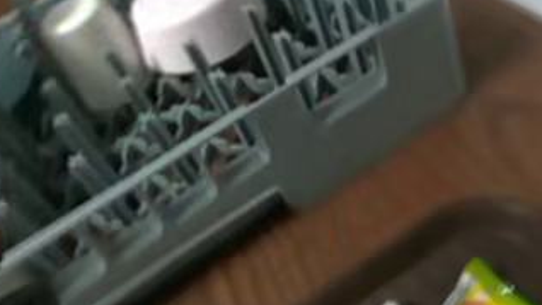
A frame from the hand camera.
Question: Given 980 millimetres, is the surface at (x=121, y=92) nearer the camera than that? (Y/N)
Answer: Y

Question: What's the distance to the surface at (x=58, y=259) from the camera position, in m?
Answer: 0.341 metres

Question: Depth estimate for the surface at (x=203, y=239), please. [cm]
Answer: 37.0 centimetres

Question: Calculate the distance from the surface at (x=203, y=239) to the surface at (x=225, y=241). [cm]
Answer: 2.6 centimetres

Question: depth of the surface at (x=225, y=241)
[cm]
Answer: 39.1 centimetres

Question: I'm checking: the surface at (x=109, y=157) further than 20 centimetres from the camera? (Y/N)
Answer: Y

